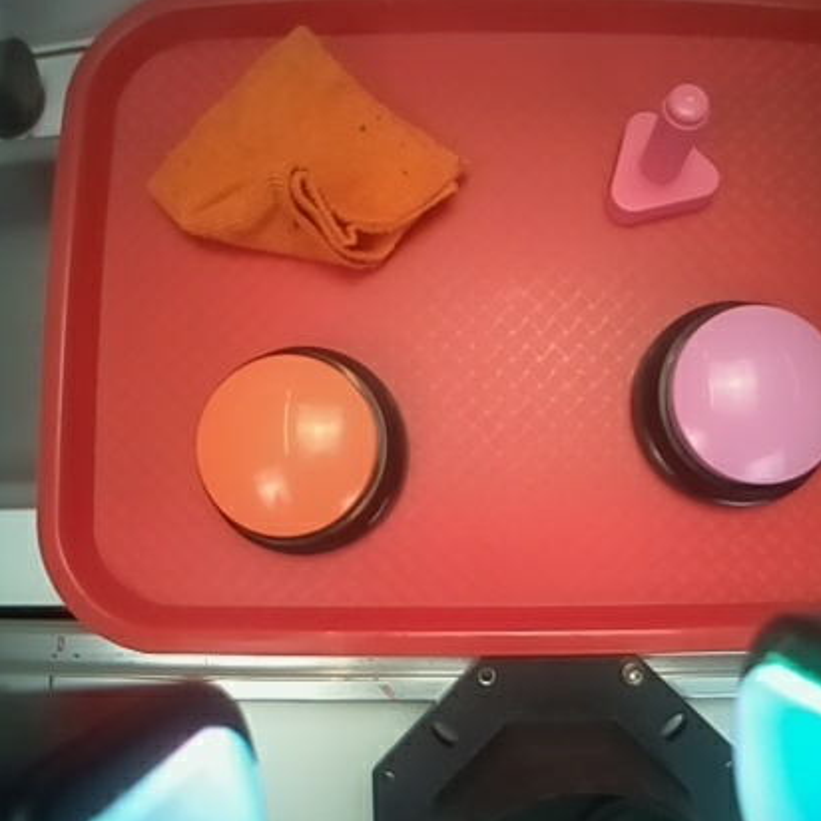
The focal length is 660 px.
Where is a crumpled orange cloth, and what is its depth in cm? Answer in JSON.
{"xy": [299, 150], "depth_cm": 28.2}
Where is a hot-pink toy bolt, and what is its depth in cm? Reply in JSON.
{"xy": [664, 158], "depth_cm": 26.5}
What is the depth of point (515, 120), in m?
0.30
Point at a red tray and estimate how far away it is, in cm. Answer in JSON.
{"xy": [499, 602], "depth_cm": 28.5}
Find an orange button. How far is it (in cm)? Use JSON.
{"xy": [291, 447], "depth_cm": 24.8}
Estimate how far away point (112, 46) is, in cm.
28.3
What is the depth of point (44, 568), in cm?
26.7
